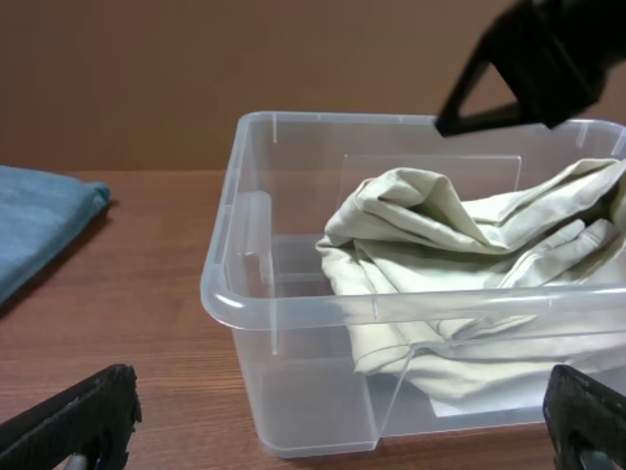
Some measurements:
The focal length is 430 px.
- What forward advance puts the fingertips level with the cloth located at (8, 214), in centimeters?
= 28.2
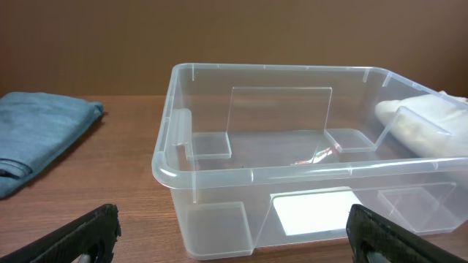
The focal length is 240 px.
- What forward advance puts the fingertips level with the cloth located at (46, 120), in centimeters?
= 28.3
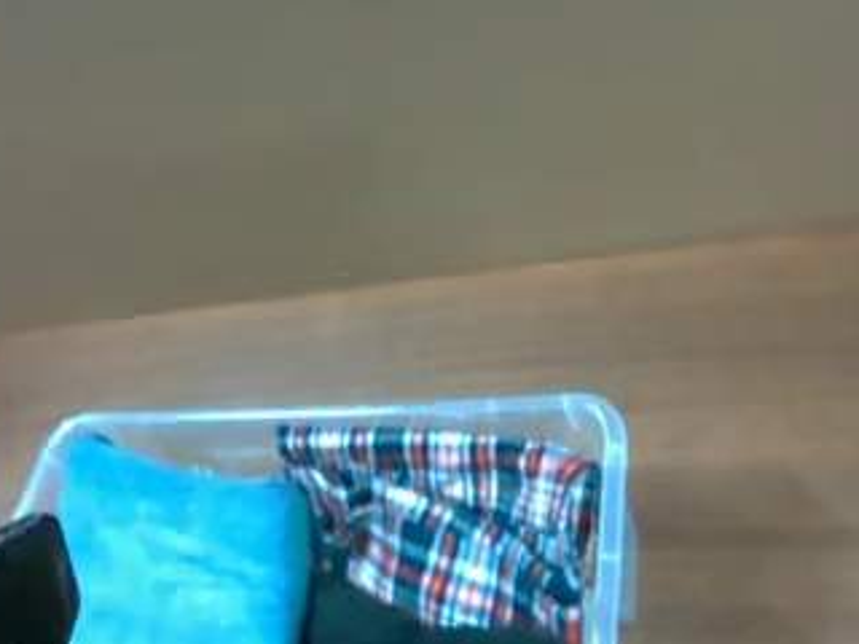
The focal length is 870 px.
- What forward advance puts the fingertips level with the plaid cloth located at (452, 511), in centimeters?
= 28.9
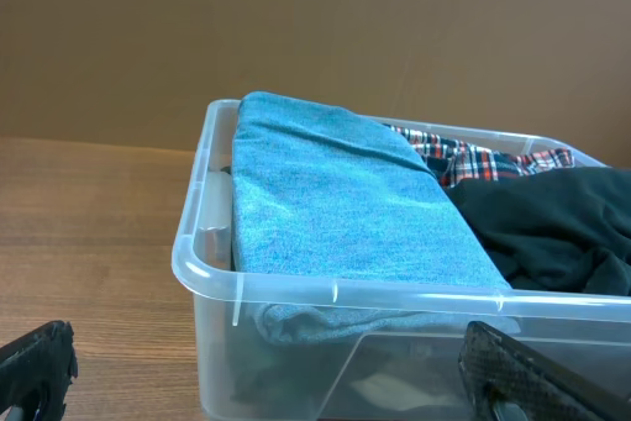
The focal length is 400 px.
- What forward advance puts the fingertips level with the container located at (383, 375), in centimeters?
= 8.3
